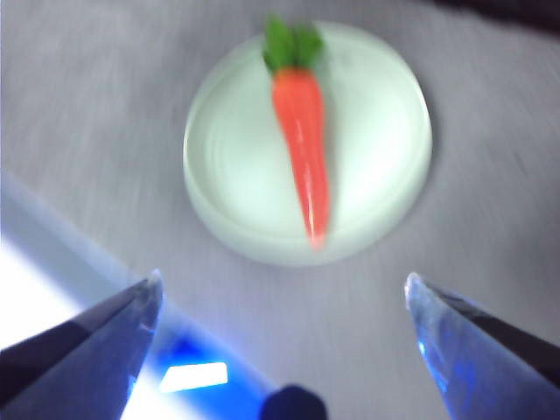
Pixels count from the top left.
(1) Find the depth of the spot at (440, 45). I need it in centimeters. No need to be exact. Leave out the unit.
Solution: 33
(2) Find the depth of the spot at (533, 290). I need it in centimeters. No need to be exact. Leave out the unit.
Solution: 27
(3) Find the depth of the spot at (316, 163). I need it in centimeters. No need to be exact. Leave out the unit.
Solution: 31
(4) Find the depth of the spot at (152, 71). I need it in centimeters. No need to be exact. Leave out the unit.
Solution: 39
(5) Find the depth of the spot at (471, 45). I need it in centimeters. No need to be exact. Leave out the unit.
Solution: 33
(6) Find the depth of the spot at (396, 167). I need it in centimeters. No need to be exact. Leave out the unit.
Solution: 31
